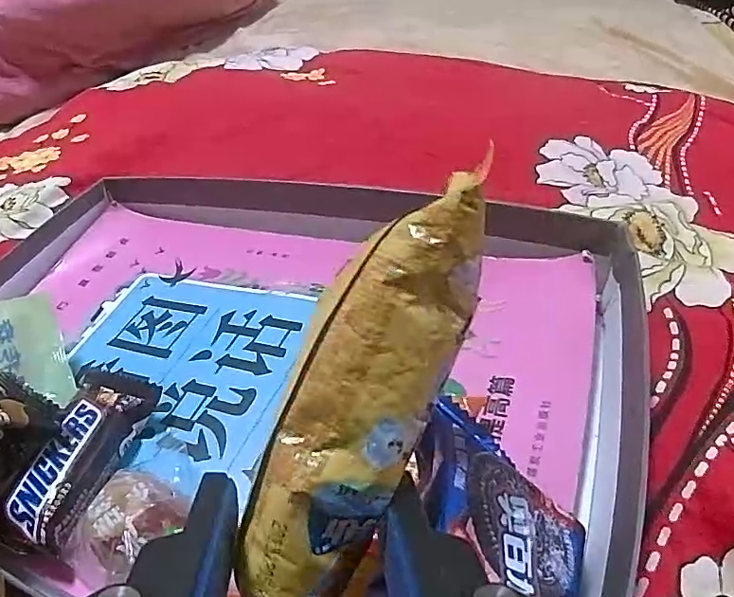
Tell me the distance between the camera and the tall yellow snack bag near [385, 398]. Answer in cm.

10.7

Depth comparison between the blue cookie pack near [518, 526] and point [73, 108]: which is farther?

point [73, 108]

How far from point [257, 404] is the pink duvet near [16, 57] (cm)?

69.8

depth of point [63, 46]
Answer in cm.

67.2

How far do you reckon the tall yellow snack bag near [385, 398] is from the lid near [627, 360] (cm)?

13.1

